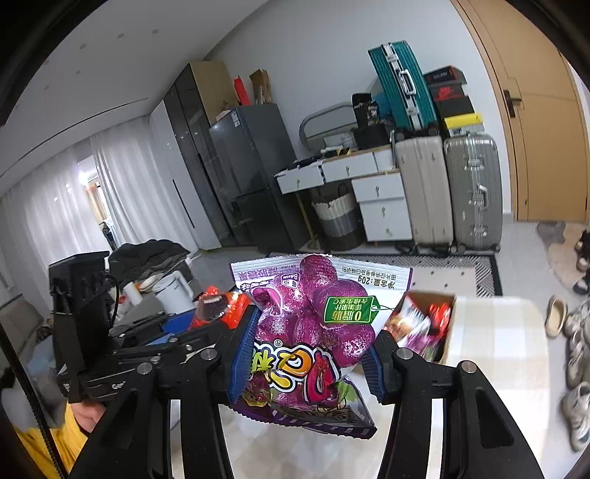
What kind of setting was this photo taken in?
A lived-in room indoors
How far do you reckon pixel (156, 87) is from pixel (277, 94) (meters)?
~2.24 metres
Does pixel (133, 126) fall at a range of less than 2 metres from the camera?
no
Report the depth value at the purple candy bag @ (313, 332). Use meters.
~0.11 metres
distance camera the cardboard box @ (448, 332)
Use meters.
~0.36 metres
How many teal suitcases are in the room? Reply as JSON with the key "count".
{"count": 1}
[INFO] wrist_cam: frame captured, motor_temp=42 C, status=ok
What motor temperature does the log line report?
42 C
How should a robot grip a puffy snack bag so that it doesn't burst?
Gently, with light pressure
